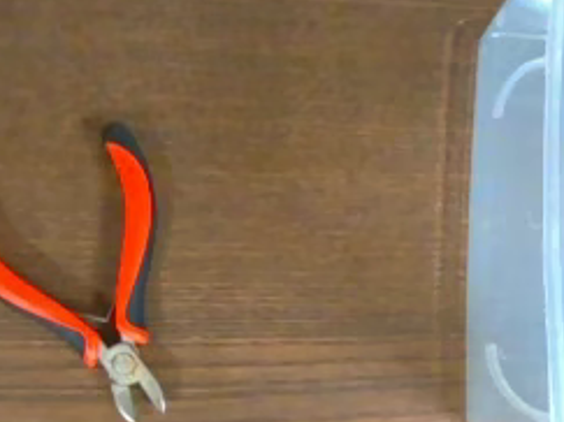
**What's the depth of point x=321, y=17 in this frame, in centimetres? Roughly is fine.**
31 centimetres or so.

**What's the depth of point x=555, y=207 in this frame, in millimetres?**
Roughly 196 millimetres.

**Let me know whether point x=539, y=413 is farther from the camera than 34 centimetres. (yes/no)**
No.

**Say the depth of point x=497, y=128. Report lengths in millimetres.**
Roughly 299 millimetres from the viewpoint.

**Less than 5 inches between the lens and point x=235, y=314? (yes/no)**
No.

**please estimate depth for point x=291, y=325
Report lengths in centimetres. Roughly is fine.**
It's about 28 centimetres away.

